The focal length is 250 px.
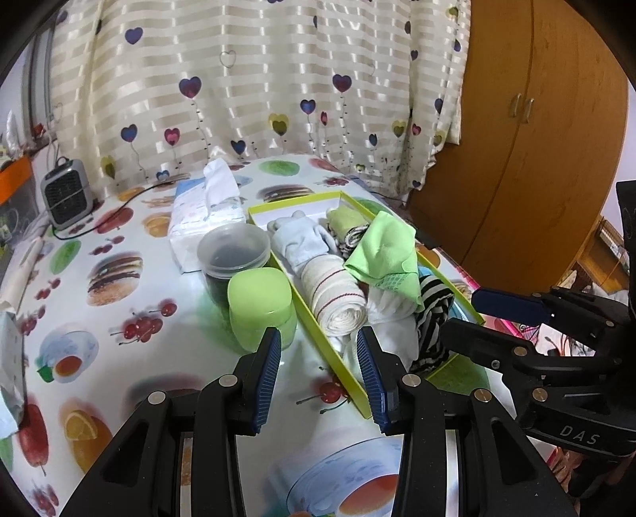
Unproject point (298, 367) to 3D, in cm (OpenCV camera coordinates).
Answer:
(-1.6, 8.3, 19.7)

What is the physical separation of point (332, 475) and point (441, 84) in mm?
1053

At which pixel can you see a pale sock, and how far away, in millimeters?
(301, 242), 251 millimeters

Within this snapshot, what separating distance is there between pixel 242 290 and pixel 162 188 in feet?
1.36

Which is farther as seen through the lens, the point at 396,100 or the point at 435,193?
the point at 435,193

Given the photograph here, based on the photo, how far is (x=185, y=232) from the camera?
22.4cm

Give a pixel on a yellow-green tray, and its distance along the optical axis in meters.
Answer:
(342, 370), 0.176 meters

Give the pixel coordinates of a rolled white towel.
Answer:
(334, 290)

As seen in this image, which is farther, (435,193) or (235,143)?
(435,193)

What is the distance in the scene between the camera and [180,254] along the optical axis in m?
0.23

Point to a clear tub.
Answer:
(234, 250)

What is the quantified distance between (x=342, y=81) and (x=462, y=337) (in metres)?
0.80

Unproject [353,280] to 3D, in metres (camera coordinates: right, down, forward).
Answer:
(0.031, 0.009, 0.205)

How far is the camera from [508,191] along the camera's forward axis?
653 millimetres

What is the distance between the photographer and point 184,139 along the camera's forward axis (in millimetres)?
516

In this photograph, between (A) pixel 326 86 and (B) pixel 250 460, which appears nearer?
(B) pixel 250 460

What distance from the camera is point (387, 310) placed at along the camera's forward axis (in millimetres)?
172

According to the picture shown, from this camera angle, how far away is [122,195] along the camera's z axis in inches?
15.91

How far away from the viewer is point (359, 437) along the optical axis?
155 millimetres

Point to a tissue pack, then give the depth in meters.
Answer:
[206,222], 0.229 meters

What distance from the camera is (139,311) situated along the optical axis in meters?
0.21

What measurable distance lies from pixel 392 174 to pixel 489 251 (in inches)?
20.38

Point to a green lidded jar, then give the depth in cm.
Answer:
(260,302), 16.9 cm
